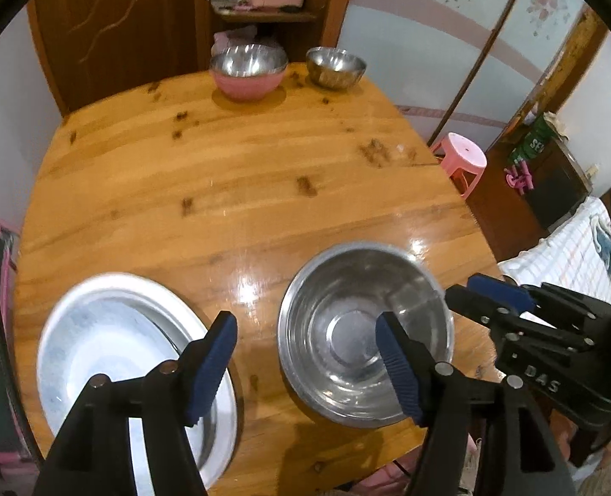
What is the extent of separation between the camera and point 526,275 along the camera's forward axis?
53.2 centimetres

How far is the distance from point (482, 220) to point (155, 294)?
163.2cm

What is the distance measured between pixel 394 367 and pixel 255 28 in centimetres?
135.8

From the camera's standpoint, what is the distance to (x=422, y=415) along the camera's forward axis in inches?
2.51

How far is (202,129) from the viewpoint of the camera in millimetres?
323

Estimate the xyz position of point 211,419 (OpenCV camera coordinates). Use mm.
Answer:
(-75, 138, 167)

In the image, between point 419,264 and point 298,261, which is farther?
point 298,261

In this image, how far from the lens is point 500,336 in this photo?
102mm

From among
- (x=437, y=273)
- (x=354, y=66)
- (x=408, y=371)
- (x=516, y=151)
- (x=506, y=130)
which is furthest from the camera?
(x=516, y=151)

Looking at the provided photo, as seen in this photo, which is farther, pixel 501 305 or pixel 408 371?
pixel 501 305

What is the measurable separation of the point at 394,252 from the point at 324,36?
2.452 ft

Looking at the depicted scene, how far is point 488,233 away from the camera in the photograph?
126.2 centimetres

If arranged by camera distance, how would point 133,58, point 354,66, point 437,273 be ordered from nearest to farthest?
1. point 437,273
2. point 354,66
3. point 133,58

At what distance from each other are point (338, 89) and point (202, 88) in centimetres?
24.9

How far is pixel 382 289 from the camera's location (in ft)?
0.793

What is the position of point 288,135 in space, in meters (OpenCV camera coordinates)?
(-0.023, -0.157, 0.339)

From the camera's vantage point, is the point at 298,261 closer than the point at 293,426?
No

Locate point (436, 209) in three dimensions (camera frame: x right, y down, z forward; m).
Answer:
(0.179, -0.054, 0.323)

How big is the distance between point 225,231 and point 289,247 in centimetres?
6.8

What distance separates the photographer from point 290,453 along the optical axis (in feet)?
0.581

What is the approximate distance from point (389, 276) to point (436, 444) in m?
0.195

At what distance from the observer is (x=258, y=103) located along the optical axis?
36.5 cm

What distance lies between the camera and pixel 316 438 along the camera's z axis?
0.186 metres
